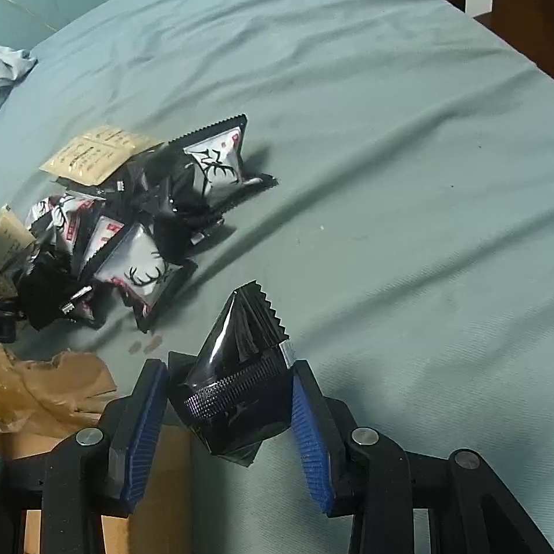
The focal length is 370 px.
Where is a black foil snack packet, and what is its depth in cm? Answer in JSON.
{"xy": [235, 383], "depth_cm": 11.9}
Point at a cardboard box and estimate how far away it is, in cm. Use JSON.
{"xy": [133, 535], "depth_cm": 12.1}
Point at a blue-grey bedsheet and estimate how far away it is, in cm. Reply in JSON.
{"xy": [430, 174], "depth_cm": 20.7}
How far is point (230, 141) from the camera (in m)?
0.233
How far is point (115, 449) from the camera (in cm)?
7.3
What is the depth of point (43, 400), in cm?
15.0
